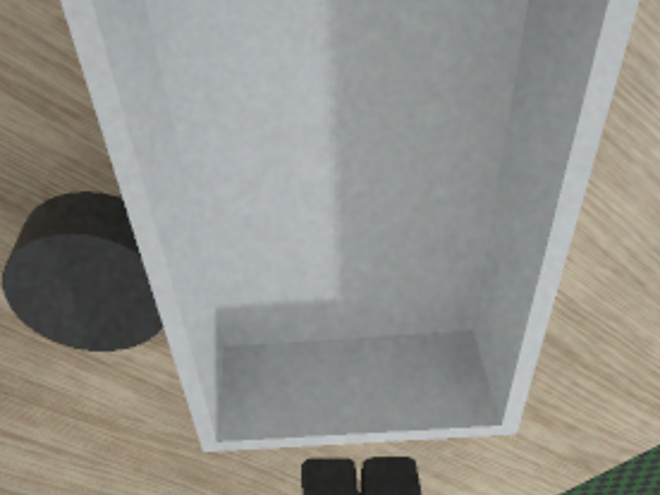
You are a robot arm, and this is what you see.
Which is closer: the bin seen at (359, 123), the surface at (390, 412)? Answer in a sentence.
The nearer one is the bin seen at (359, 123).

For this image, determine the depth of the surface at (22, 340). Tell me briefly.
Around 285 millimetres.

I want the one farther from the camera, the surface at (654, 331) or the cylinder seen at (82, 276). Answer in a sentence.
The farther one is the surface at (654, 331).

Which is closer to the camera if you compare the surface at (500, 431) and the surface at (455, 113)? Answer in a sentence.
The surface at (455, 113) sits closer.

